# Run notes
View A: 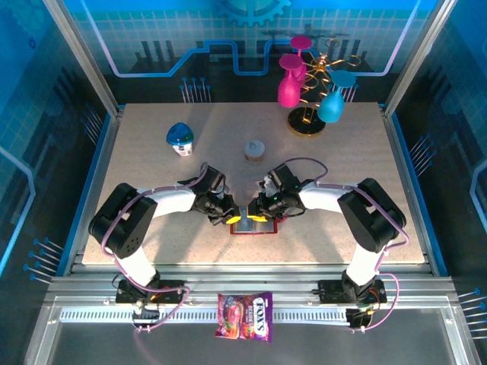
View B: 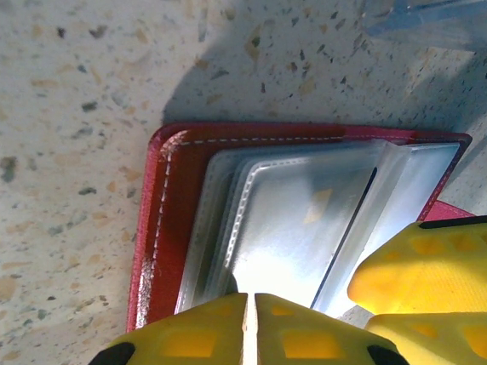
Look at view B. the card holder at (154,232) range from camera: 2.7 inches
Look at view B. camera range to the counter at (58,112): 2.0 inches
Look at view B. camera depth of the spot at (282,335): 2.7 inches
